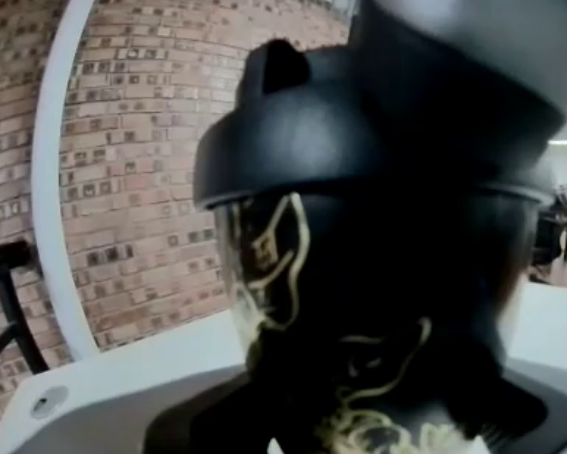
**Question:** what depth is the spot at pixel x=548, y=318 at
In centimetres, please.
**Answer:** about 15.3 centimetres

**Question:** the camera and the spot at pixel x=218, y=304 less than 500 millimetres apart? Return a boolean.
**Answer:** false

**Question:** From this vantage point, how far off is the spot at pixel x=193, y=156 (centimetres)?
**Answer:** about 94.8 centimetres

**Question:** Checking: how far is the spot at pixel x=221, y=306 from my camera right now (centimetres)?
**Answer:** about 100.6 centimetres

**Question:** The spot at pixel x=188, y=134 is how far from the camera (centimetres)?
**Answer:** about 93.3 centimetres

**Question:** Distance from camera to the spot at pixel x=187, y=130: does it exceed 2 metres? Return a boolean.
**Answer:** false

